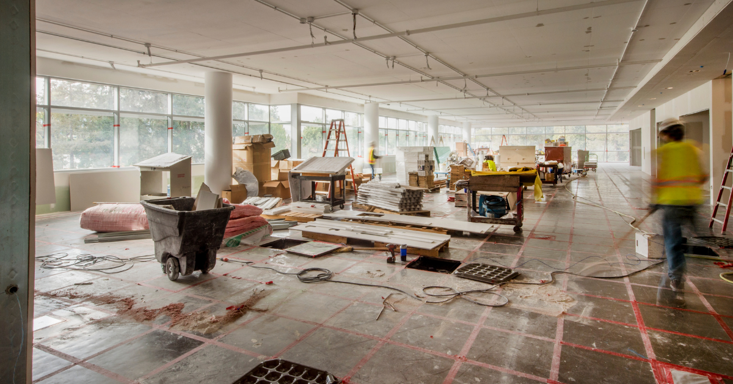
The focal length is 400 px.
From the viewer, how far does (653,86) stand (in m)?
12.2

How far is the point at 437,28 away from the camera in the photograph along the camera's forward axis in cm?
734

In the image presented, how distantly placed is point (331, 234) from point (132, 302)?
10.3ft

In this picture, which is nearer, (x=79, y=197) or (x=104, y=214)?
(x=104, y=214)

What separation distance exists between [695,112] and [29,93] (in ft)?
52.7

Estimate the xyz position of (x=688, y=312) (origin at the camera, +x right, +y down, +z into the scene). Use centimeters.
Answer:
(293, 109, 364)

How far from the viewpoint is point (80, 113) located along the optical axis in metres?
10.5

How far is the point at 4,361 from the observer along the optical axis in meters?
1.81

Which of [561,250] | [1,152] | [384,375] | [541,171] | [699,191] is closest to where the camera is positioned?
[1,152]

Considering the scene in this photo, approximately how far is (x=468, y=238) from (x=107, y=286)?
17.1 ft

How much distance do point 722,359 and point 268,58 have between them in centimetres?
1000

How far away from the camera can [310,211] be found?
879cm

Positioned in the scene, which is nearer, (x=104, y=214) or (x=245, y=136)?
(x=104, y=214)

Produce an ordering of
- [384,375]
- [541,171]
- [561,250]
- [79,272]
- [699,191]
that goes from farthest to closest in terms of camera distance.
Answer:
[541,171], [561,250], [79,272], [699,191], [384,375]

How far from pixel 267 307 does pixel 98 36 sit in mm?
7692

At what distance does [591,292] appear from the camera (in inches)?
165

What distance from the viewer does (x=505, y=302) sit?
154 inches

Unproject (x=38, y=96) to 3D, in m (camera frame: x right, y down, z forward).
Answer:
(-7.94, -2.30, 9.68)

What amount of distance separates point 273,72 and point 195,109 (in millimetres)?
3617

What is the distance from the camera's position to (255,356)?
114 inches

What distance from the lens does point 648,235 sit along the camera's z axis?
18.2 ft

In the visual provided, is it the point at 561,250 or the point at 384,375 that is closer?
the point at 384,375

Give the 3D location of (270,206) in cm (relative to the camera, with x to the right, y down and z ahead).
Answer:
(-229, 34, 955)
